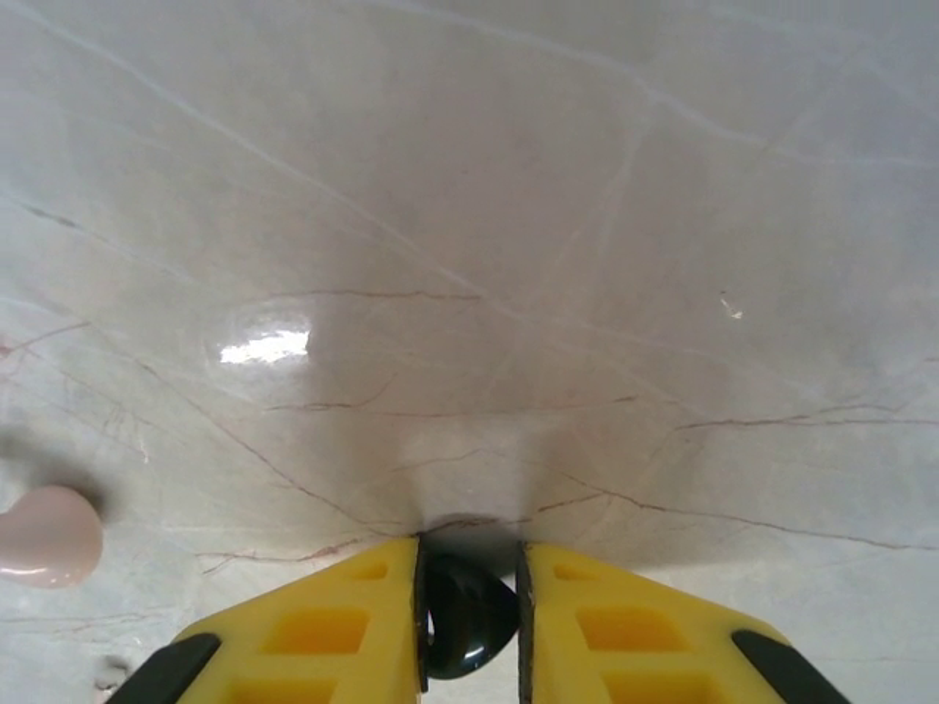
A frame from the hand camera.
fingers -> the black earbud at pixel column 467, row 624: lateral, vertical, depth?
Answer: 1 mm to the left, 2 mm down, 8 mm back.
